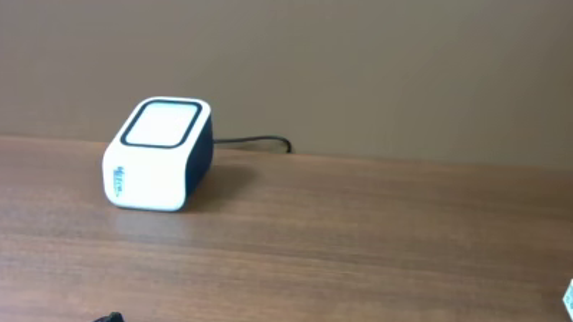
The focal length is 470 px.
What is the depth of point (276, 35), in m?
0.58
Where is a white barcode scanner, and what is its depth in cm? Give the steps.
Position in the image: (158, 157)
Edges: (107, 150), (212, 157)
Size in pixels = √((212 - 107)² + (157 - 150)²) = 105 px
Physical size ≈ 11.0 cm
Depth = focal length × physical size / size in pixels = 470 × 11.0 / 105 = 49.2 cm
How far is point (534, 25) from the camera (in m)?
0.56
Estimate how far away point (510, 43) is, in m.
0.57
